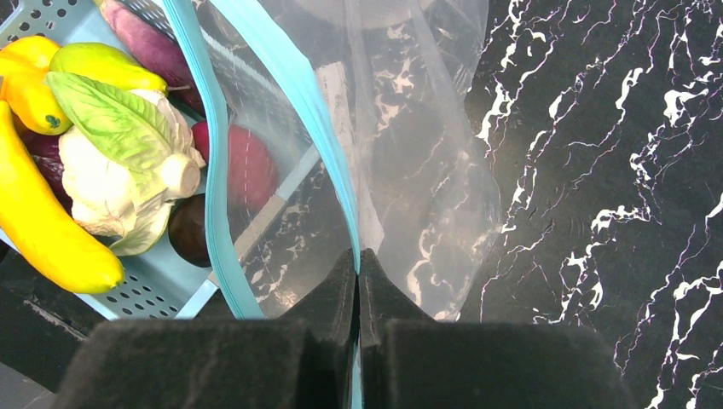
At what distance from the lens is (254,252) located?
33.2cm

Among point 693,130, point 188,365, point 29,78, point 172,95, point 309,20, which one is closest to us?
point 188,365

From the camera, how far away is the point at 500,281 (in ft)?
1.186

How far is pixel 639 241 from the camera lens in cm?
37.1

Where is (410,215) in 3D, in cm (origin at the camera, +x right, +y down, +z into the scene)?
(4.7, 0.7, 36.2)

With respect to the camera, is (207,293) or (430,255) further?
(430,255)

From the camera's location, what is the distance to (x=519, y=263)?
364mm

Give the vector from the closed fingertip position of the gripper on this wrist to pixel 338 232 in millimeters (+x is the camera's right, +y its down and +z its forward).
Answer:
(-21, 3, 199)

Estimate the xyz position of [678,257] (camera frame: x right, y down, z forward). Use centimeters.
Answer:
(32.1, 5.0, 37.2)

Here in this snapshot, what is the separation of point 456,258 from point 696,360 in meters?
0.261

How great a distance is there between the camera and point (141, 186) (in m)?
0.259

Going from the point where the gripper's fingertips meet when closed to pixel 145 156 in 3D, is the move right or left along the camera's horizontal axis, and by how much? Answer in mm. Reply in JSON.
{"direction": "left", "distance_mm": 150}

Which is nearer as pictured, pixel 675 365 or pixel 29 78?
pixel 29 78

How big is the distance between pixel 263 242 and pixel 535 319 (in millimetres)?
272

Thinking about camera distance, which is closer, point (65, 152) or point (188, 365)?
point (188, 365)

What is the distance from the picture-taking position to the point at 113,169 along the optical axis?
9.69 inches

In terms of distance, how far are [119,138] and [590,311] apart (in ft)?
1.414

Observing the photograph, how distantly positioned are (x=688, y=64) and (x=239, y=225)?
490 millimetres

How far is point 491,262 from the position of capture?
0.363 meters

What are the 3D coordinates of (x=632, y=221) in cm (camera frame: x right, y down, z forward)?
(27.5, 1.4, 37.3)

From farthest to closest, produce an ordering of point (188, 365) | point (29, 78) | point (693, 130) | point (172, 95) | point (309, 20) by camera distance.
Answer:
point (693, 130), point (309, 20), point (172, 95), point (29, 78), point (188, 365)

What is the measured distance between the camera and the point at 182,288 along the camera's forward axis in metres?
0.343

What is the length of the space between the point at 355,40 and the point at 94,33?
25.1 centimetres

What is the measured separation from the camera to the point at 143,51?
32.2cm

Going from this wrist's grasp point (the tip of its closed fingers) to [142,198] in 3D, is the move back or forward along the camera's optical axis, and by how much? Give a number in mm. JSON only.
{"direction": "forward", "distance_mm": 111}

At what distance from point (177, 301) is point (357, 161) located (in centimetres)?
21.1

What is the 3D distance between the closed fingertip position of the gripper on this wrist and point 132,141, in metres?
0.192
